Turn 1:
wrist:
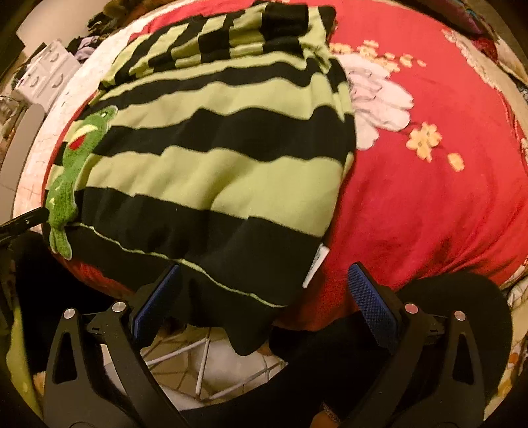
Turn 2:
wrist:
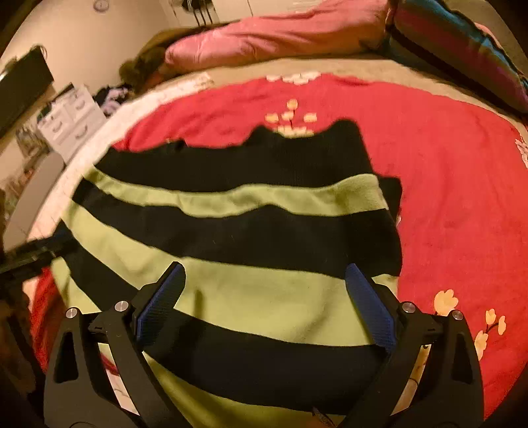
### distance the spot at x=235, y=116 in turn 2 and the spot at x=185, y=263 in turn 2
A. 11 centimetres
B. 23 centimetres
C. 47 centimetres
B

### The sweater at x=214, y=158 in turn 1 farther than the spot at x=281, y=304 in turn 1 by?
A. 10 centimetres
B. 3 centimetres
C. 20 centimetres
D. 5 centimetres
B

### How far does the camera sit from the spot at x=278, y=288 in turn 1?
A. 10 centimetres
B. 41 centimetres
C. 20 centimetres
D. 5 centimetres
A

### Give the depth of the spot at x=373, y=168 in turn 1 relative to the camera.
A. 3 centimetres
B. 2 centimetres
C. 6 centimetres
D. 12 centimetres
D

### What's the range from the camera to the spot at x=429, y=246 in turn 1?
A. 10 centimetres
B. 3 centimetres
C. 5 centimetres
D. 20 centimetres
A

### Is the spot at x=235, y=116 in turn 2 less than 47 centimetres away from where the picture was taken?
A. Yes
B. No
A

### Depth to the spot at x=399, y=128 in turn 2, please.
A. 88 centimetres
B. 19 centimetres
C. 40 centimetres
B

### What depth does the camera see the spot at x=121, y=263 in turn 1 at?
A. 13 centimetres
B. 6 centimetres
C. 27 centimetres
A

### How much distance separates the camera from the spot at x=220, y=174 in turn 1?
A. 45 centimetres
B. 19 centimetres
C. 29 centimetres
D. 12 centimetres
D

